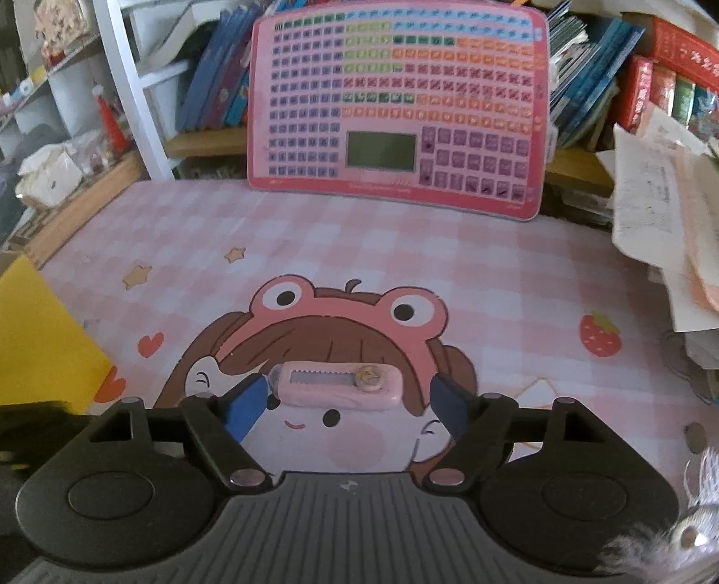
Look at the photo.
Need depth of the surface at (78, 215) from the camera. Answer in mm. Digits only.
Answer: 381
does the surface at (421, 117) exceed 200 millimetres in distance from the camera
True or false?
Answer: True
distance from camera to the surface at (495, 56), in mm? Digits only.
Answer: 237
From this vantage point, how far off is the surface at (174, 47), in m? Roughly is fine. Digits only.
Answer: 0.32
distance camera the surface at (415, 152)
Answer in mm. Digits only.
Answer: 300
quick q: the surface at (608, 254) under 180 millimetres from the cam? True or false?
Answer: False
